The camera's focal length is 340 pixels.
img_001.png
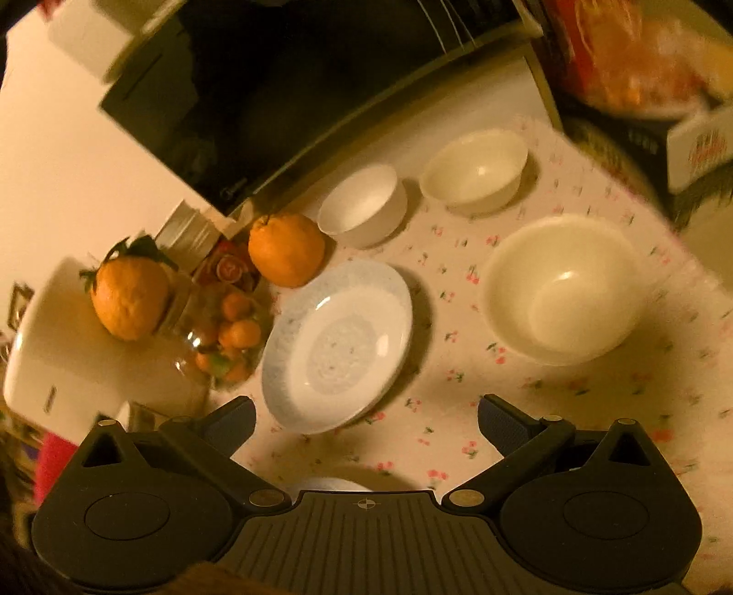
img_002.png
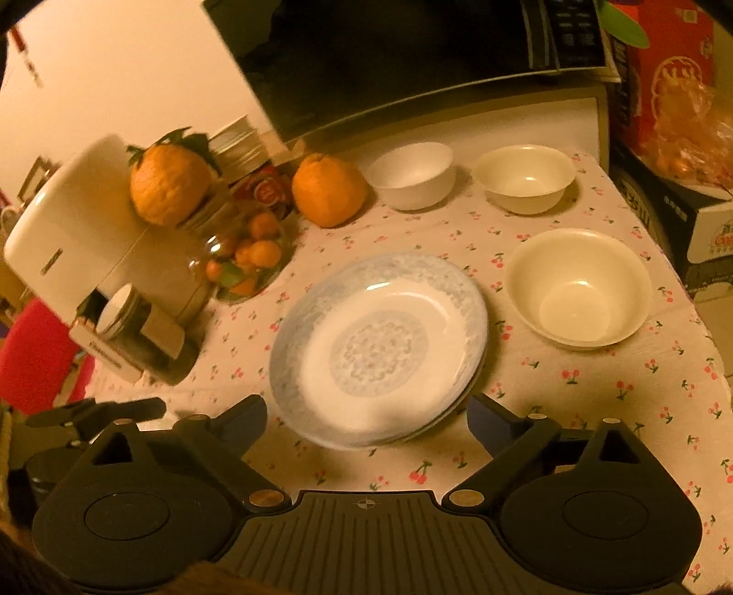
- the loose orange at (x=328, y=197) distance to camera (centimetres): 39.9
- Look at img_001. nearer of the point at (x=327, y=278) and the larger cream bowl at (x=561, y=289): larger cream bowl at (x=561, y=289)
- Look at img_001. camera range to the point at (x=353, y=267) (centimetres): 36.9
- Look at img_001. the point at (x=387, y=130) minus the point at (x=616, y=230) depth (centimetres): 21.6
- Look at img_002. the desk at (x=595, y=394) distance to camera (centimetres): 19.7
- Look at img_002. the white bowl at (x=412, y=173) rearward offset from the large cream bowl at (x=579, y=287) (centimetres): 17.6
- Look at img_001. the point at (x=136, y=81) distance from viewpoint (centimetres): 24.4
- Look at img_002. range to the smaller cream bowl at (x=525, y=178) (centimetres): 35.5
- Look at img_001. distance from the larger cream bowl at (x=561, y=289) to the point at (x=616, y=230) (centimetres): 6.6
